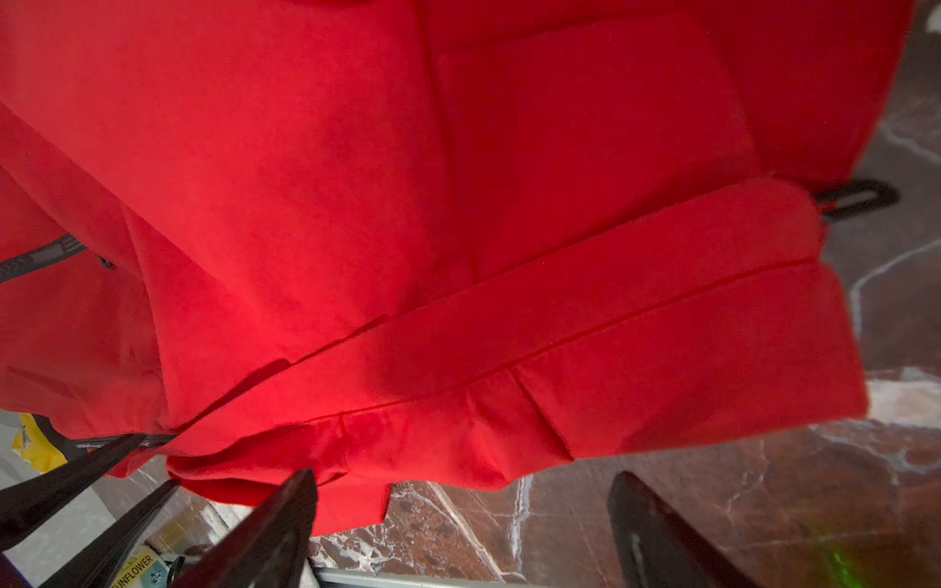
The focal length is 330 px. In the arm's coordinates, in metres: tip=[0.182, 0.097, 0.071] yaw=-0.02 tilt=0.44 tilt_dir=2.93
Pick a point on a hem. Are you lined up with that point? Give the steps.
Hem: pixel (458, 447)
Where the gripper would land: (468, 459)
Offset right in the picture ≈ -0.003 m
Offset up in the picture ≈ 0.003 m
Picture right, in the arm's axes = (cos(yaw), sin(yaw)) = (cos(-0.02), sin(-0.02)) = (1.000, -0.020)
Picture up, in the arm's axes = (-sin(yaw), cos(yaw)) = (0.020, 1.000)
Move = offset right · picture right + offset up · picture up = -0.003 · (1.000, -0.020) + 0.003 · (0.020, 1.000) = (-0.003, 0.003) m
Goal = tip + move = (0.182, 0.097) + (-0.003, 0.003) = (0.179, 0.100) m
Distance to move = √((-0.003)² + 0.003²) = 0.004 m
Lined up (within 0.02 m)? 0.004 < 0.02, so yes
